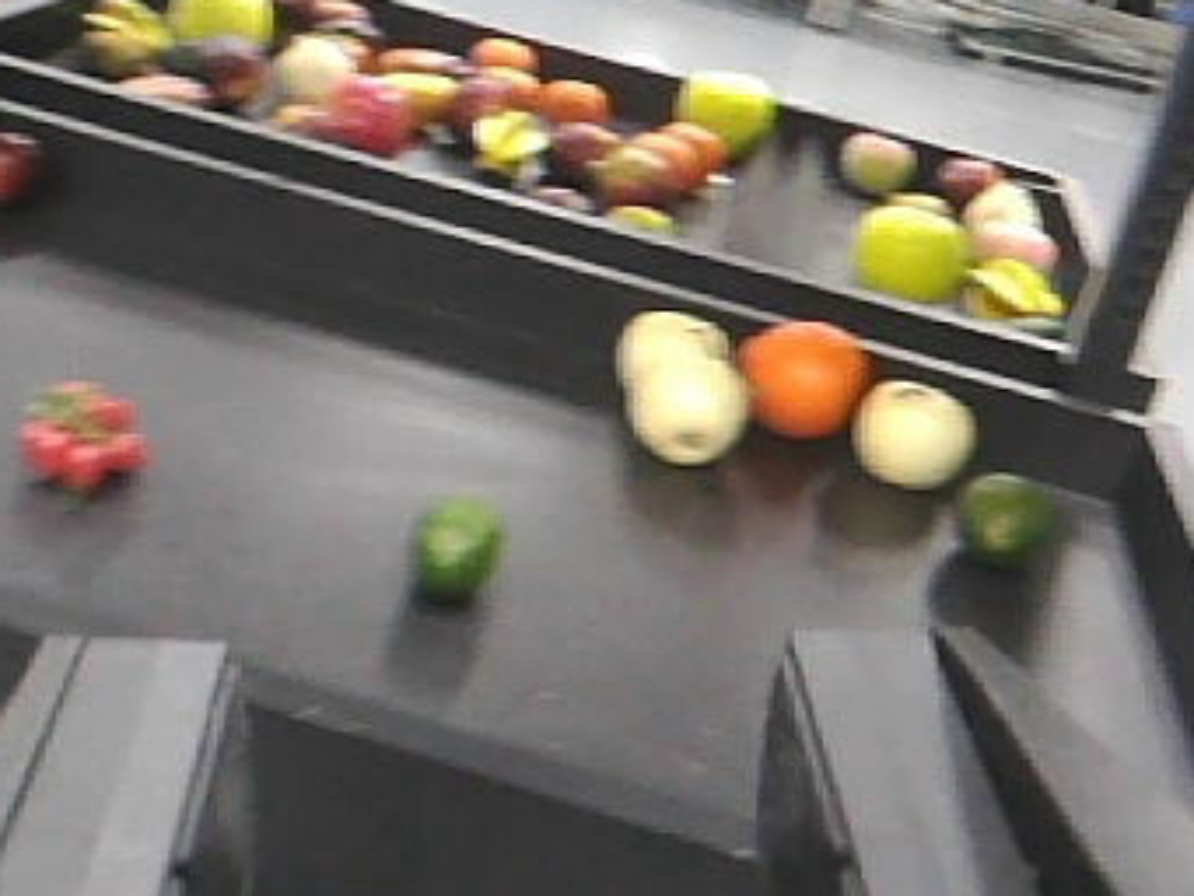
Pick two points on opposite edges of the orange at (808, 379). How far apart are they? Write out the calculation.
True size ≈ 9.1 cm
Edge pixels: (791, 320), (824, 434)
Size in the image = √((824 − 791)² + (434 − 320)²) = 119 px
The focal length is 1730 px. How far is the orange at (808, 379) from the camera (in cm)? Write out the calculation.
Depth = focal length × true size ÷ size in the image = 1730 × 9.1 ÷ 119 = 132.3 cm
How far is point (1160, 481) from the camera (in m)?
1.266
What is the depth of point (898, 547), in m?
1.197
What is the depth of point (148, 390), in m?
1.172
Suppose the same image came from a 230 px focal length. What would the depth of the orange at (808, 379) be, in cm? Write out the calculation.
Depth = focal length × true size ÷ size in the image = 230 × 9.1 ÷ 119 = 17.6 cm
